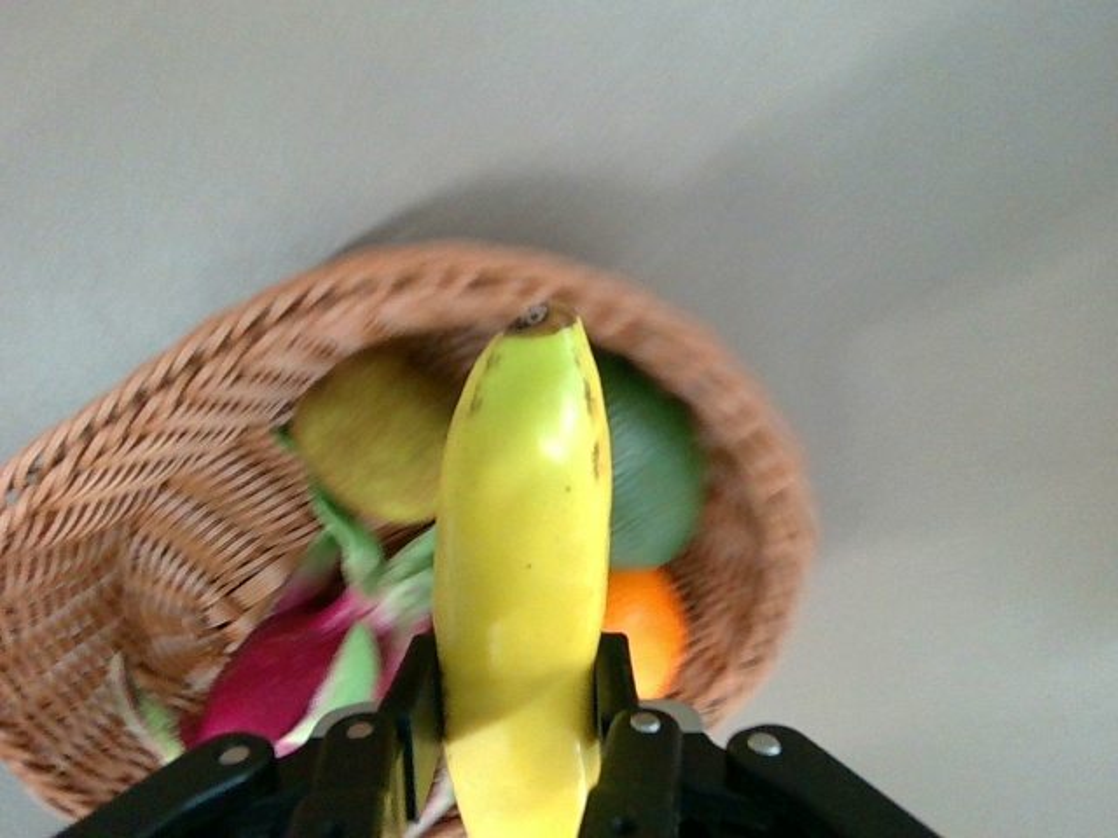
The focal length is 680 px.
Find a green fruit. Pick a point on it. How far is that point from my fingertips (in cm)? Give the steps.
Where the fingertips would meet: at (518, 667), depth: about 16.4 cm
Green fruit: at (655, 463), depth: about 21.6 cm
Ahead = object depth - fingertip depth = 21.6 - 16.4 = 5.2 cm
Right of the fingertips: about 4.0 cm
Down from the fingertips: about -4.6 cm
Total distance = sqrt(ahead^2 + right^2 + down^2) = sqrt(5.2^2 + 4.0^2 + (-4.6)^2) = 8.0 cm
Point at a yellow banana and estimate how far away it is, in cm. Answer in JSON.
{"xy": [523, 543], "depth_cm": 12.9}
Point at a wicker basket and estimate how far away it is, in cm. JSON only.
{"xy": [138, 507], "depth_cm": 28.5}
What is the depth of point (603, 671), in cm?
13.8
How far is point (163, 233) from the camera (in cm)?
25.2
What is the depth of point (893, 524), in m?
0.31
